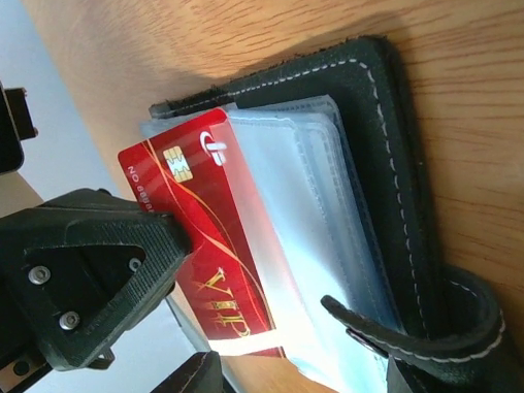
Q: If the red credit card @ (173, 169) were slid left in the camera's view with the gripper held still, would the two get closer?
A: no
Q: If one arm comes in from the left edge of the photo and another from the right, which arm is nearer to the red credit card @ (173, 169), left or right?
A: left
